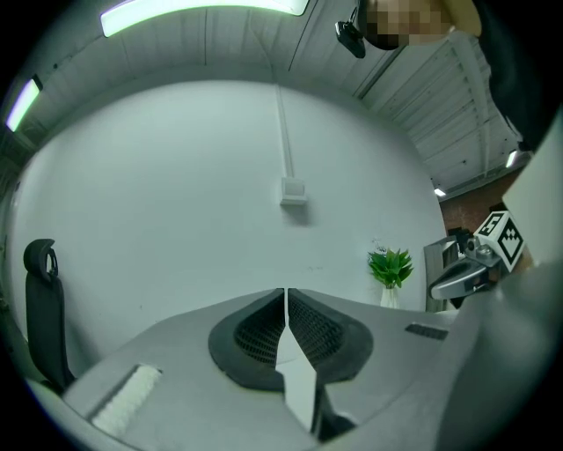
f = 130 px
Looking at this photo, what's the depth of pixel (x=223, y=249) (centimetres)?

36.3 cm

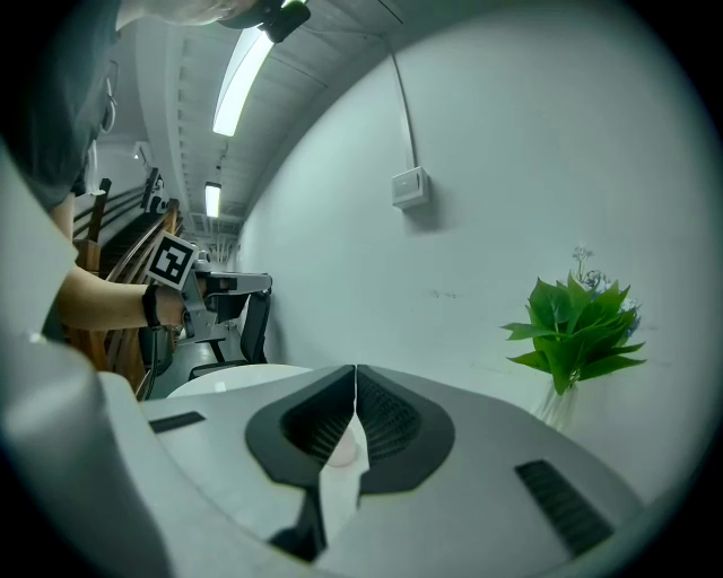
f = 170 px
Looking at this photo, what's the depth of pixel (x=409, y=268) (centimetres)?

42.4 cm

